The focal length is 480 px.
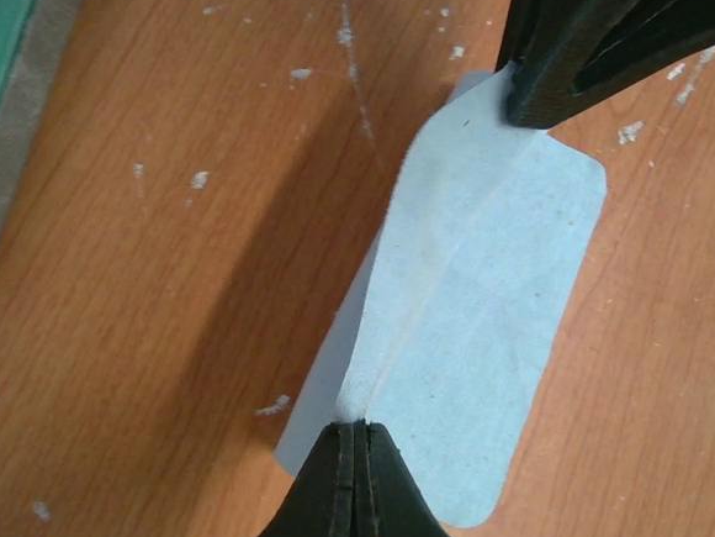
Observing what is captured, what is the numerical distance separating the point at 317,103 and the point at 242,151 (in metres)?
0.030

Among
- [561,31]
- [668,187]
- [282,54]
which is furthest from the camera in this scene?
[668,187]

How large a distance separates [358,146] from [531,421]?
108mm

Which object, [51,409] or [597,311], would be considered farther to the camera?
[597,311]

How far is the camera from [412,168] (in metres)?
0.132

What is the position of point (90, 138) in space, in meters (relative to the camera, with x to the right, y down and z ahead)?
(-0.081, -0.039, 0.143)

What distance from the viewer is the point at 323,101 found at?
159 millimetres

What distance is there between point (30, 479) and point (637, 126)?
0.232 m

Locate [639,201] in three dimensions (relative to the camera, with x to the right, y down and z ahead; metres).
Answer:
(0.103, -0.024, 0.179)

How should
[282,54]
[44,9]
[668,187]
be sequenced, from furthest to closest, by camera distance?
[668,187], [282,54], [44,9]

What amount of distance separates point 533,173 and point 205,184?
109 mm

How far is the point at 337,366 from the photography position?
0.142 m

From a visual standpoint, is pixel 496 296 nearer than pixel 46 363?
No

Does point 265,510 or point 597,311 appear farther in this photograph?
point 597,311

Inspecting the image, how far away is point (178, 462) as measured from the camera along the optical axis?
0.137 metres

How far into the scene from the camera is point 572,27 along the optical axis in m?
0.091

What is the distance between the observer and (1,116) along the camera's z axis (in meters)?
0.124

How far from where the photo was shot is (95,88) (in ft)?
0.478

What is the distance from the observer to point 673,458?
0.551ft

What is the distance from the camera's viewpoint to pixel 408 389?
0.149 m

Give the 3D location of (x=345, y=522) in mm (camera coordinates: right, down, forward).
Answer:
(-2, 34, 64)

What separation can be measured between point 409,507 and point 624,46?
0.106m

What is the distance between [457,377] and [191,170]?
4.15 inches
